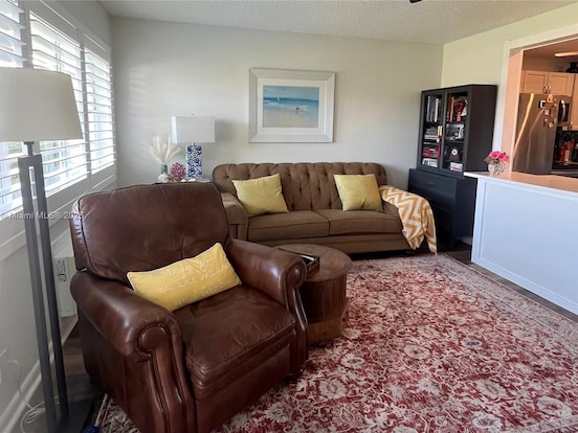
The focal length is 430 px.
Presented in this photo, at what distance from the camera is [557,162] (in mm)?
5542

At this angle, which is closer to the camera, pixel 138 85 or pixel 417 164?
pixel 138 85

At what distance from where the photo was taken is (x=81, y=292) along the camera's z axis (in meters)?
1.88

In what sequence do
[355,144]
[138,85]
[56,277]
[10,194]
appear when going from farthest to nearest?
[355,144] → [138,85] → [56,277] → [10,194]

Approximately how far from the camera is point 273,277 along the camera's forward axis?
2105mm

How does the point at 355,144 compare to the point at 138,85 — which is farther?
the point at 355,144

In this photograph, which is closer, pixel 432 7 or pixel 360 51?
pixel 432 7

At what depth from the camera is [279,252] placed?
2.22m

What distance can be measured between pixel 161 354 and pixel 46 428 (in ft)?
2.61

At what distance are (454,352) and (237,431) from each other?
1372 mm

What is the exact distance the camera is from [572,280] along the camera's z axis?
3.06 metres

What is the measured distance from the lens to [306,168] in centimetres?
469

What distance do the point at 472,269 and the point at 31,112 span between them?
12.1ft

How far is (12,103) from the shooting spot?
4.51 feet

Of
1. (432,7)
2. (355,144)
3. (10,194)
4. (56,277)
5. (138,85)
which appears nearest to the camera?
(10,194)

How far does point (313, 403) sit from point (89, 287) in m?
1.16

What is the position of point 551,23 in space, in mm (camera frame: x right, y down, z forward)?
(2289, -1686, 3757)

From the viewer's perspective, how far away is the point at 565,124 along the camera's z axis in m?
5.37

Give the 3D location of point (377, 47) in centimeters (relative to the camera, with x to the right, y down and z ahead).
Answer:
(102, -195, 494)

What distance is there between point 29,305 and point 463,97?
436 cm

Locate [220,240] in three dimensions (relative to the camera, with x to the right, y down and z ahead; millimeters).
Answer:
(-386, 132, 2401)

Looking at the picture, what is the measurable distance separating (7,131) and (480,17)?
4.01m

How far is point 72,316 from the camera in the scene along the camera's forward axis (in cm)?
267
